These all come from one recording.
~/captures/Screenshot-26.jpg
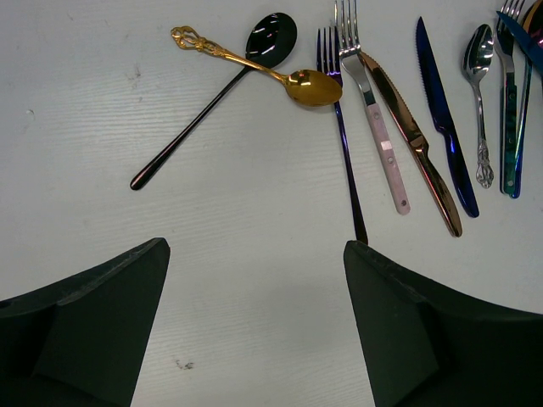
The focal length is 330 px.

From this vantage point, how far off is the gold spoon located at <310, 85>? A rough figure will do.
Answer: 0.30m.
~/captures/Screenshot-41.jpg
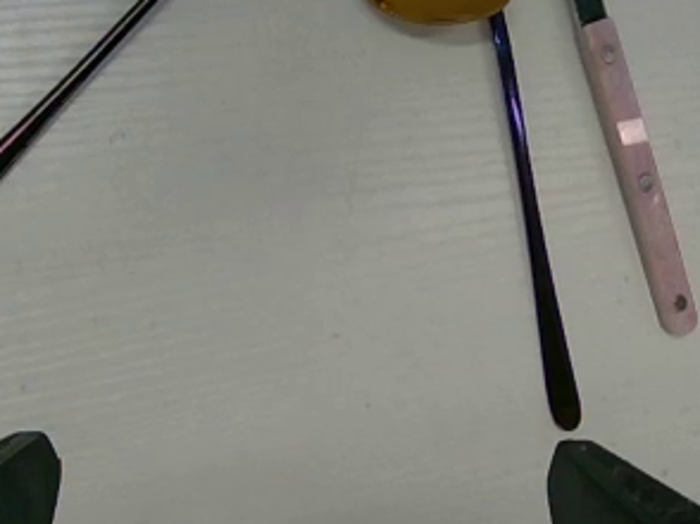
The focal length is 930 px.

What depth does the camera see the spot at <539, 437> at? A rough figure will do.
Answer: 0.33m.
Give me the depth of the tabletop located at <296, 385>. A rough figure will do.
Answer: 0.31m.
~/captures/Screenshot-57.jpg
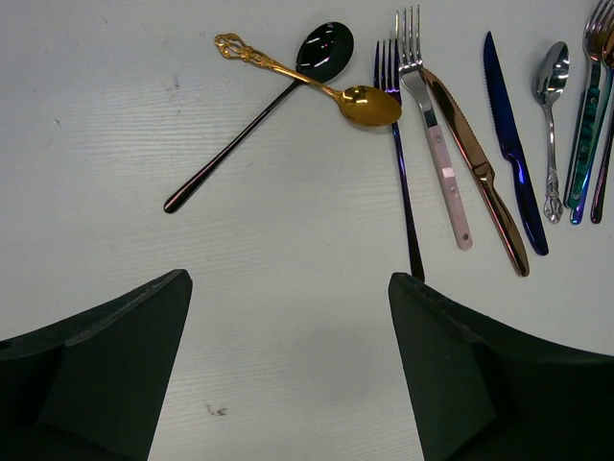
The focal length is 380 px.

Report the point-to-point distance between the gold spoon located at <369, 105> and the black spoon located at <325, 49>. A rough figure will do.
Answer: 0.06m.
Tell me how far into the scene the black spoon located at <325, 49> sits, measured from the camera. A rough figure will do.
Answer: 0.30m.
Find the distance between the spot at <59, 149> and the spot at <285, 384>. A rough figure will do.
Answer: 0.26m.
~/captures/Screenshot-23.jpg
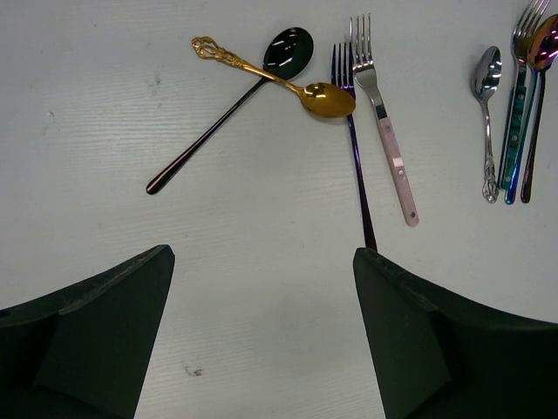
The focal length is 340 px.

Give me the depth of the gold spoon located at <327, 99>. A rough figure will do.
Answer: 0.32m.
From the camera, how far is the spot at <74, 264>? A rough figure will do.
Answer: 0.30m.
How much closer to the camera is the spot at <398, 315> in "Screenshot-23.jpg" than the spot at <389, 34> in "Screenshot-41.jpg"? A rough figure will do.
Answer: 0.22m.
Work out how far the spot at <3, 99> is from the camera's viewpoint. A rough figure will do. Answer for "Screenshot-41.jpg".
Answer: 0.29m.
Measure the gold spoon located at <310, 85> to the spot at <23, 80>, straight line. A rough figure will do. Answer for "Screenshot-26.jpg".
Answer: 0.25m.
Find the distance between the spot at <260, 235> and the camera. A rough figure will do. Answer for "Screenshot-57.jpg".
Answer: 0.32m.
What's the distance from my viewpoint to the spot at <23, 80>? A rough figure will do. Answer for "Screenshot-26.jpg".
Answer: 0.28m.
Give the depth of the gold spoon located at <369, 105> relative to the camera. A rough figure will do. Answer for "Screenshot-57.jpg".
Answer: 0.31m.
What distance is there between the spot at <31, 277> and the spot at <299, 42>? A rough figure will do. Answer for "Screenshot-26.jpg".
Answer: 0.32m.
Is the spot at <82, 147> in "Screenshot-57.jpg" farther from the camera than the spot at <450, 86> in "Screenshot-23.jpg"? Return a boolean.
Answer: False
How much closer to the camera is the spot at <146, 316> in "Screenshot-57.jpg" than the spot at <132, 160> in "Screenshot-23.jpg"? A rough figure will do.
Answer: 0.20m.
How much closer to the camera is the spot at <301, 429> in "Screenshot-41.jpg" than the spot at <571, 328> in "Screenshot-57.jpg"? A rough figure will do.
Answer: 0.06m.
